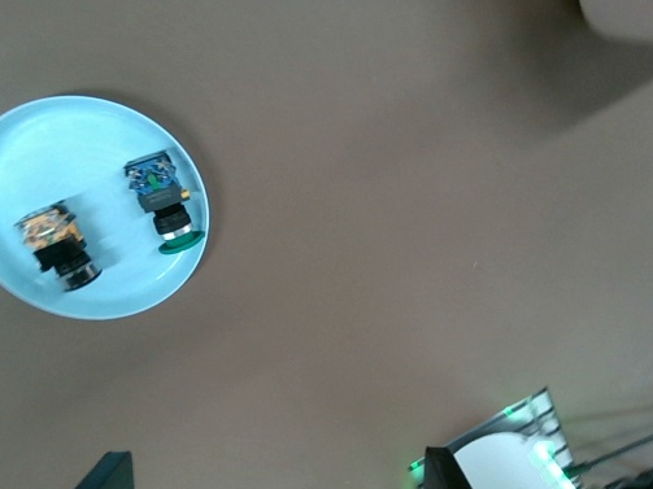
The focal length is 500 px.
The lateral offset of the light blue plate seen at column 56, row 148 from the gripper fingertips is 189 millimeters left.
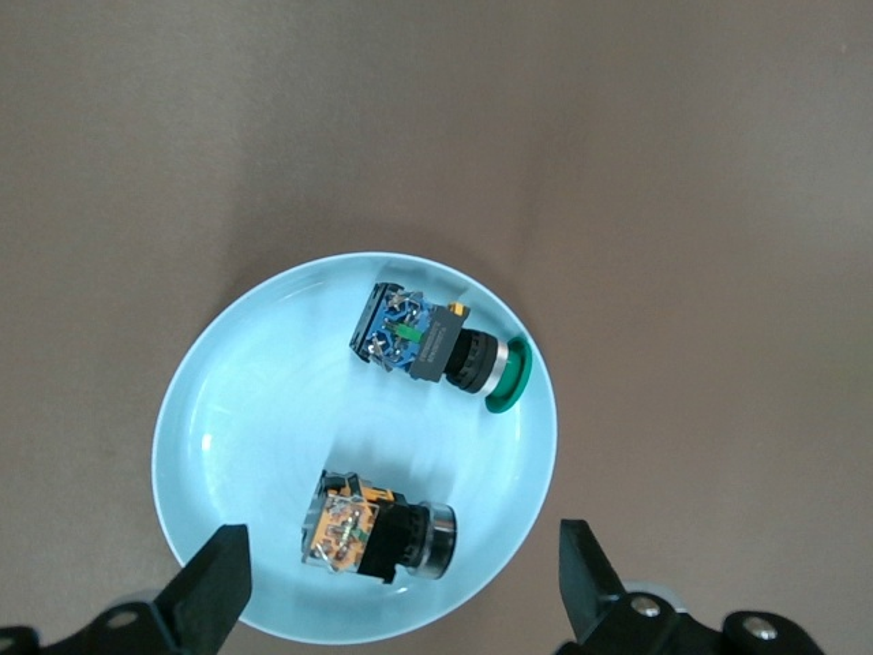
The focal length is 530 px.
The lateral offset of the light blue plate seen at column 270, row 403 from the gripper fingertips is 67 millimeters left.
